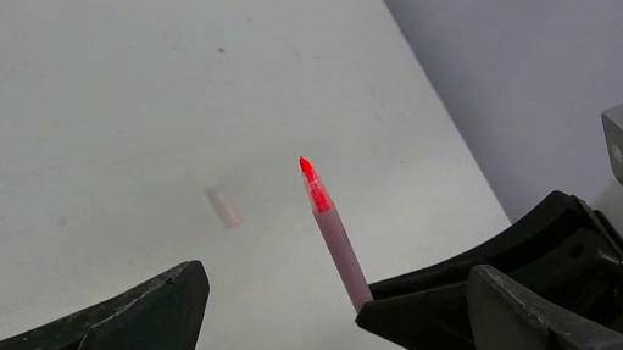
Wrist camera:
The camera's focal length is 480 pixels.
[request] How much more forward travel do the fingers need to be level with the purple pen in centimeters? Use a full sentence.
[reply] Depth-wise, along the approach, the purple pen lies in front of the fingers by 6.0 cm.
